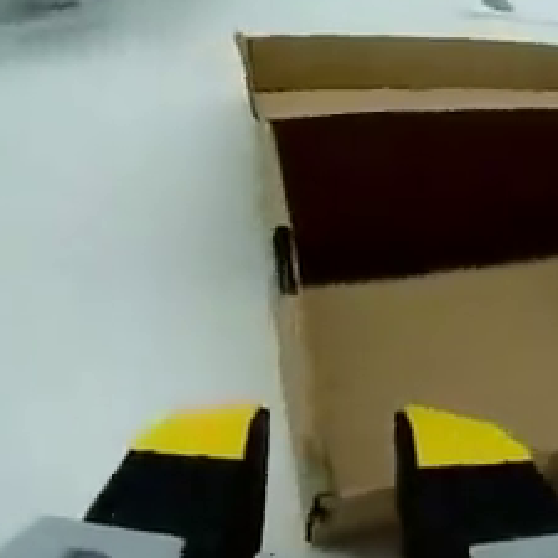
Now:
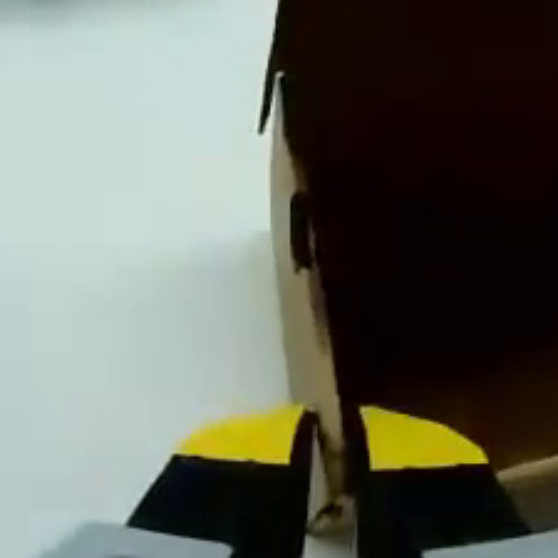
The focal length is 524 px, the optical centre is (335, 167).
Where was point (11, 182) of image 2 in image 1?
[20, 217]
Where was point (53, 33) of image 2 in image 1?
[53, 70]
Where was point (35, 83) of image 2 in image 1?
[39, 120]
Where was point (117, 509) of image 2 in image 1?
hidden
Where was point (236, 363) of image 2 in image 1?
[237, 379]
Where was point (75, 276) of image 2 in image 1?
[85, 304]
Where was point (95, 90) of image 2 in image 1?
[96, 125]
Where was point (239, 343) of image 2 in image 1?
[239, 360]
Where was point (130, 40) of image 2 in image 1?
[127, 74]
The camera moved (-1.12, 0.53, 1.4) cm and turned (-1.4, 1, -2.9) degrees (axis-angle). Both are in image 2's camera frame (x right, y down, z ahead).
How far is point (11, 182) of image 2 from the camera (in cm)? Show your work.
Same point in image 1: (20, 217)
Lens distortion: too large to triangulate
Depth ≈ 26.1 cm
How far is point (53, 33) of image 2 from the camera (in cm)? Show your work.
Same point in image 1: (53, 70)
Lens distortion: too large to triangulate
Depth ≈ 38.0 cm
